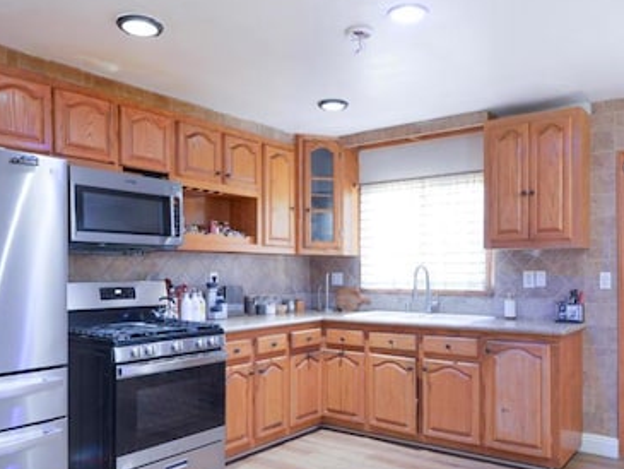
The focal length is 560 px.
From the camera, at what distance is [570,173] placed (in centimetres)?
350

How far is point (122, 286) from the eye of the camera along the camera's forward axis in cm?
346

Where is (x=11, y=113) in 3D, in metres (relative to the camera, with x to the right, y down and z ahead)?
(-1.49, -0.59, 2.98)

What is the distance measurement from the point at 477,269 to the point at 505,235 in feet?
1.84

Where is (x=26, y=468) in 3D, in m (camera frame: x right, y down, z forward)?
(-1.17, 0.97, 2.33)

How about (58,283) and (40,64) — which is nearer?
(58,283)

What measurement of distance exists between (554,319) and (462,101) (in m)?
1.61

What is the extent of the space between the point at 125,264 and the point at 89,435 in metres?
1.16

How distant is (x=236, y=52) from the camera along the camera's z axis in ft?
10.0

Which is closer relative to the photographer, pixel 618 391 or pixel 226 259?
pixel 618 391

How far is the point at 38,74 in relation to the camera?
124 inches

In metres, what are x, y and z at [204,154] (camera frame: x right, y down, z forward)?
(-0.71, -0.52, 3.88)

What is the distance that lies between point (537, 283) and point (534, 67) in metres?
1.49

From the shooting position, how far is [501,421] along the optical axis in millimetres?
3373

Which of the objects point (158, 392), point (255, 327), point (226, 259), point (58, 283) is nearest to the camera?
point (58, 283)

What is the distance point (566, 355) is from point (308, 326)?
1.77 m

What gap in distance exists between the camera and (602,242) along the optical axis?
3615mm

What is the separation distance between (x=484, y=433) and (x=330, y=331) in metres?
1.33

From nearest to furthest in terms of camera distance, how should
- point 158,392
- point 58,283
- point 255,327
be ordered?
point 58,283 < point 158,392 < point 255,327

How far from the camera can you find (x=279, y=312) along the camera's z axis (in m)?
4.60

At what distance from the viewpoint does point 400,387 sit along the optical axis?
3.82m

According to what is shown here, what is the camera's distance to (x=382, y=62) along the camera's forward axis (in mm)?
3138
